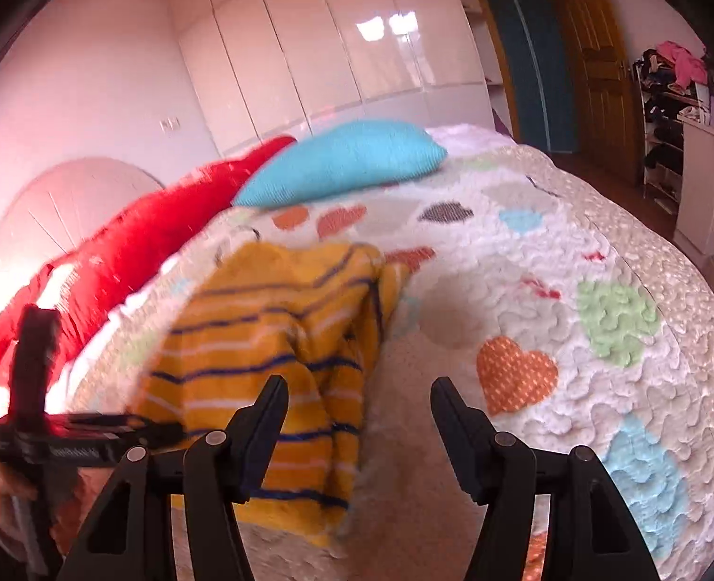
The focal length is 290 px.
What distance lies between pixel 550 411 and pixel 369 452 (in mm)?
111

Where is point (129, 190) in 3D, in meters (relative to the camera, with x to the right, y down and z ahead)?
(-1.374, -0.626, 1.272)

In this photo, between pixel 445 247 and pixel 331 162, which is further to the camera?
pixel 331 162

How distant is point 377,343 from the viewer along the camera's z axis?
211 mm

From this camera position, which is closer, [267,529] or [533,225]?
[267,529]

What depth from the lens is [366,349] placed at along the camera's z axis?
0.667ft

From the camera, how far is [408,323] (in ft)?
0.754

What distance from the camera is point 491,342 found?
187mm

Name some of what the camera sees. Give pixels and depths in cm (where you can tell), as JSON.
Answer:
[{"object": "sweater", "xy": [268, 338], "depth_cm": 16.0}, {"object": "quilt", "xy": [574, 357], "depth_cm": 14.9}, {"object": "wooden door", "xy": [598, 75]}]

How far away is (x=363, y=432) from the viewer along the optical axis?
164mm

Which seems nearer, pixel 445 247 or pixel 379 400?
pixel 379 400

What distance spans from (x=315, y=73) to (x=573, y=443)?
2243mm

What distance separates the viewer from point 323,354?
16.4 cm

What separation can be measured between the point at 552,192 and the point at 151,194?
4.266ft

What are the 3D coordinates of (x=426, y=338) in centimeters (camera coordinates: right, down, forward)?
(5.2, 3.5, 21.1)

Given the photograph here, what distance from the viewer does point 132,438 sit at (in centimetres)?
12.8

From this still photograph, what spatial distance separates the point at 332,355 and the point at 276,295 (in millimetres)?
72

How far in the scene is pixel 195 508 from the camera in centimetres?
4.2
